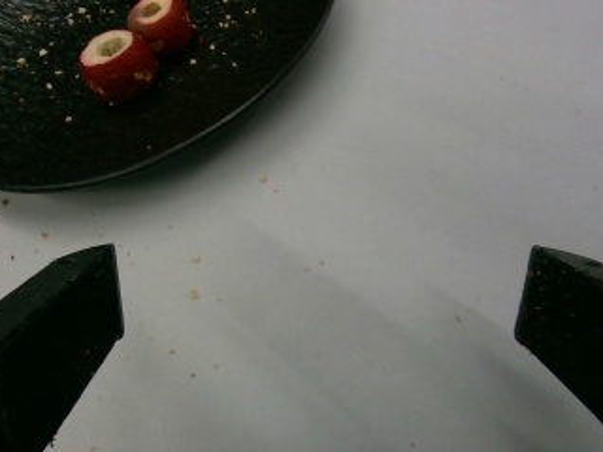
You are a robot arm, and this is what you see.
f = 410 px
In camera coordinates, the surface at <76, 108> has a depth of 18 centimetres.
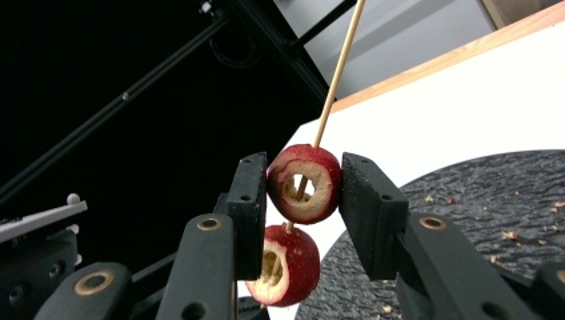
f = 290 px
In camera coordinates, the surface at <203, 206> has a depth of 124 centimetres.
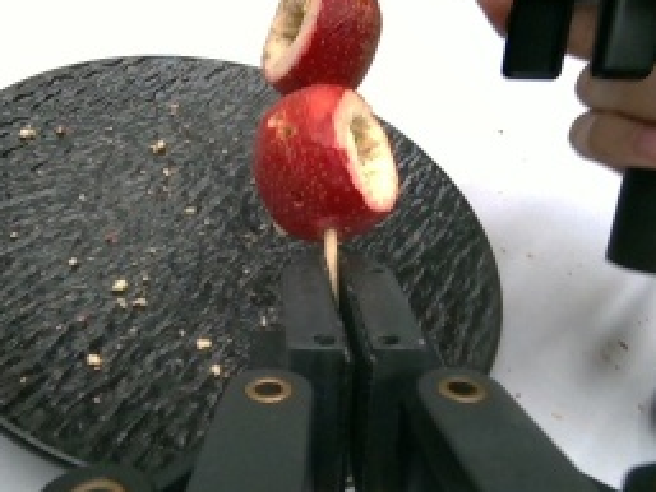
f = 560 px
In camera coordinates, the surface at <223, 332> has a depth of 18 centimetres.
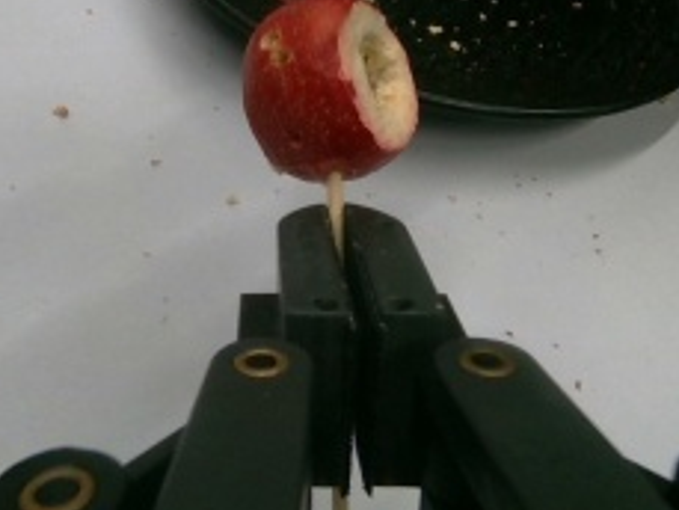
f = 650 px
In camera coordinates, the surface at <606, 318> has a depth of 18 centimetres.
